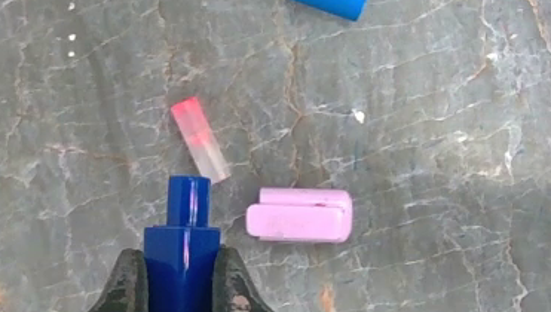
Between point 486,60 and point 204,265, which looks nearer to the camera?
point 204,265

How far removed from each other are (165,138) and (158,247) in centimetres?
16.6

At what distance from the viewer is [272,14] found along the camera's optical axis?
278mm

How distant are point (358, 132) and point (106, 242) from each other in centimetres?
12.8

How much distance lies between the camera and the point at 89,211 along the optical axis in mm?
298

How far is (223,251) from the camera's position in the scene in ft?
0.445

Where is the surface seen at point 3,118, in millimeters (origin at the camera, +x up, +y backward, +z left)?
(18, -291, 129)

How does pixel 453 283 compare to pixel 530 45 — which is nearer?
pixel 530 45

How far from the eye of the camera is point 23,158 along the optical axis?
294mm

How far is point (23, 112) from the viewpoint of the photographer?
0.950 feet

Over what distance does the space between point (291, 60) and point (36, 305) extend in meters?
0.174

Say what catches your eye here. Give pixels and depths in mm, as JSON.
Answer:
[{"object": "lilac cap", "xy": [299, 216], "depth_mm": 277}]

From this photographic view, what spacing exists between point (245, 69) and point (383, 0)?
2.50 inches

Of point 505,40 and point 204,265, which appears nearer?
point 204,265

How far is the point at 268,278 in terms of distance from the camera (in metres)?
0.301

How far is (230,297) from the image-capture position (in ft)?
0.353

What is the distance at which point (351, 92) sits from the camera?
0.283 m

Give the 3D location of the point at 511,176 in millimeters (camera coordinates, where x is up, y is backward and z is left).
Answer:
(-9, -288, -99)
